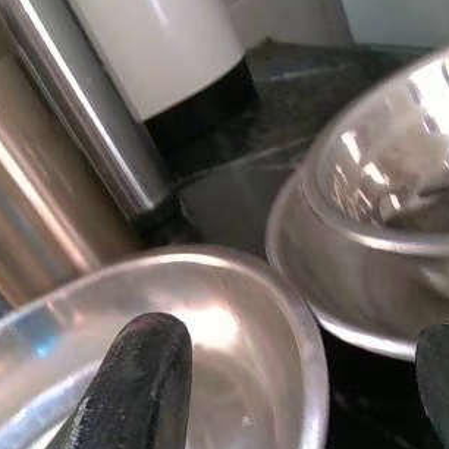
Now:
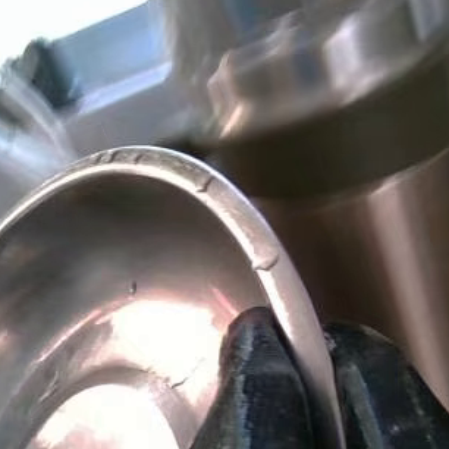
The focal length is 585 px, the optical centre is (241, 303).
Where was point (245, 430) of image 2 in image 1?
on the gripper
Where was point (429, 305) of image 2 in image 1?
[34, 176]
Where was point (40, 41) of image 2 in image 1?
out of view
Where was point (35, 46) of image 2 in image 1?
out of view
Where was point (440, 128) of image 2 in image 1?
out of view
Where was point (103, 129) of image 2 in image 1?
out of view
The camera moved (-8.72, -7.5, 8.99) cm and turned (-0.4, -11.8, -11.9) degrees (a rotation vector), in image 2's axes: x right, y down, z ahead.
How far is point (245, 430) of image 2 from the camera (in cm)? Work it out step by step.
Same point in image 1: it moves with the camera, so can't triangulate
Depth by eye: about 6.4 cm
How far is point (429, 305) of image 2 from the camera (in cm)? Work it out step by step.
Same point in image 1: (34, 176)
Lens distortion: small
Without the rotation = (34, 176) rotated by (0.4, 11.8, 11.9) degrees = (190, 151)
Parallax in x = 190 - 429 = -239 px
Pixels from centre = 190 - 241 = -51 px
Depth = (focal length * move right - pixels from centre * move ahead) / parallax = (585 * (-8.72) - (-51) * 8.99) / (-239) = (-5101.2 - (-458.49)) / (-239) = -4642.71 / (-239) = 19.4 cm
